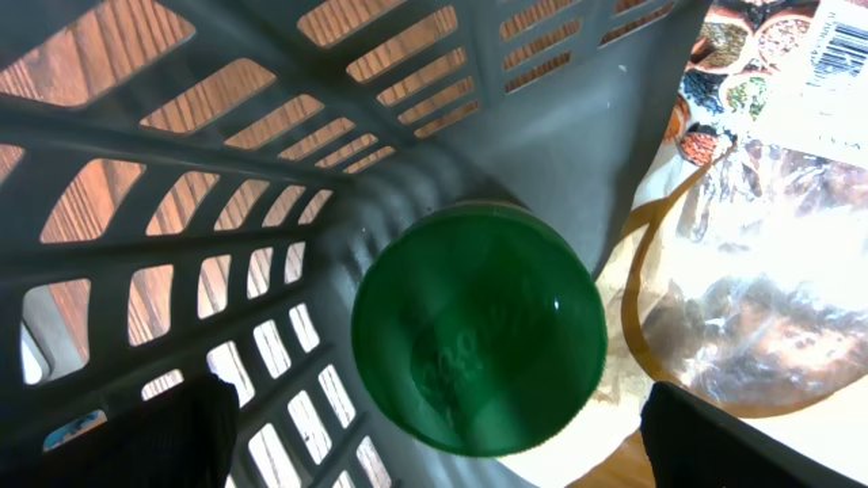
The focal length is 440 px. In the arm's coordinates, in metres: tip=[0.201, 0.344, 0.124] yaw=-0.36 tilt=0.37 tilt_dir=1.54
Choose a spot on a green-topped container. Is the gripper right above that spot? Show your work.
Green-topped container: pixel (480, 319)
Going straight down, the gripper lands at: (441, 366)
Error right in the image: about 0.010 m
Error up in the image: about 0.013 m
Image right, in the arm's axes = (cos(yaw), sin(yaw)) = (cos(-0.36), sin(-0.36)) = (0.936, -0.352)
Image up, in the arm's axes = (-sin(yaw), cos(yaw)) = (0.352, 0.936)
Move = error right * image right + error up * image up = 0.010 * (0.936, -0.352) + 0.013 * (0.352, 0.936) = (0.014, 0.009) m
New position = tip + move = (0.201, 0.344) + (0.014, 0.009) = (0.215, 0.353) m
Length of the move = sqrt(0.014^2 + 0.009^2) = 0.017 m
Lined up (within 0.02 m)? 0.017 < 0.02, so yes
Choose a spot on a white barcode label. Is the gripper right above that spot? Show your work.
White barcode label: pixel (815, 114)
Going straight down, the gripper lands at: (441, 366)
Error right in the image: about 0.107 m
Error up in the image: about 0.069 m
Image right, in the arm's axes = (cos(yaw), sin(yaw)) = (cos(-0.36), sin(-0.36)) = (0.936, -0.352)
Image up, in the arm's axes = (-sin(yaw), cos(yaw)) = (0.352, 0.936)
Move = error right * image right + error up * image up = 0.107 * (0.936, -0.352) + 0.069 * (0.352, 0.936) = (0.124, 0.027) m
New position = tip + move = (0.201, 0.344) + (0.124, 0.027) = (0.325, 0.371) m
Length of the move = sqrt(0.124^2 + 0.027^2) = 0.127 m
Lined up (within 0.02 m)? 0.127 >= 0.02, so no
